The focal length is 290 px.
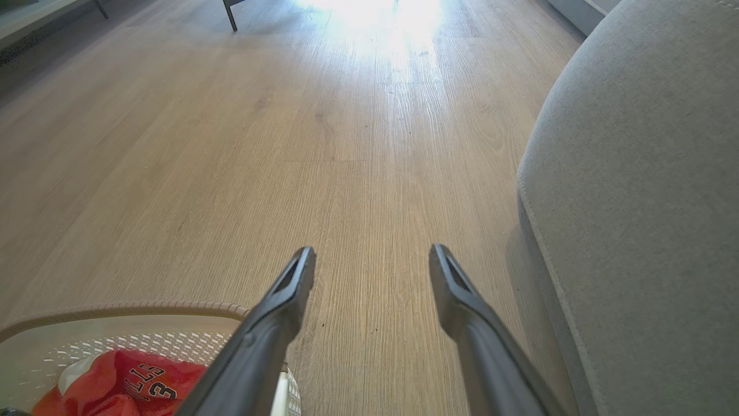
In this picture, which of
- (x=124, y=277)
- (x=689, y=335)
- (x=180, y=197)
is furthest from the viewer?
(x=180, y=197)

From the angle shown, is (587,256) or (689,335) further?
(587,256)

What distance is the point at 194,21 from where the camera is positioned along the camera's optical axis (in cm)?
115.9

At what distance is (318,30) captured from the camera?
39.17 inches

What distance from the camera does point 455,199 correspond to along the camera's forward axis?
48.7 centimetres

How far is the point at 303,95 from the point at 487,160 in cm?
47.8

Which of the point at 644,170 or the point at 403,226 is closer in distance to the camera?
the point at 644,170

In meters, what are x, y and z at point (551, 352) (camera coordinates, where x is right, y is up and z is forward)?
(0.214, -0.171, 0.331)

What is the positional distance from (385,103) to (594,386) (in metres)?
0.624

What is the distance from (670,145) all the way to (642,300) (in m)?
0.093

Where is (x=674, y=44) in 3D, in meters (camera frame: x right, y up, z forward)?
(0.182, 0.097, 0.160)

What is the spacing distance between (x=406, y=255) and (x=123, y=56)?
1.258 metres

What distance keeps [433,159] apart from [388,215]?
6.35 inches

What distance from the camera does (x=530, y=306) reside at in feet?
1.202

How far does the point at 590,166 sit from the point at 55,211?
849mm

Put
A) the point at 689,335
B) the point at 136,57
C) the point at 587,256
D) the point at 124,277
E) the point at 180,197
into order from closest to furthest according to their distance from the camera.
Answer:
the point at 689,335
the point at 587,256
the point at 124,277
the point at 180,197
the point at 136,57

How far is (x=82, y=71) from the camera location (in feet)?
3.096

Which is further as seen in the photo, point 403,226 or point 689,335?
point 403,226

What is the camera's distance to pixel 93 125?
0.720m

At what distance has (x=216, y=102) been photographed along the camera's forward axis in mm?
738

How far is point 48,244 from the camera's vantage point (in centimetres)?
48.2

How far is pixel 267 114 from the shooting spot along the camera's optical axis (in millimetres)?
688

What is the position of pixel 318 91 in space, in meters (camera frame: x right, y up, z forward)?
(-0.131, 0.298, 0.737)
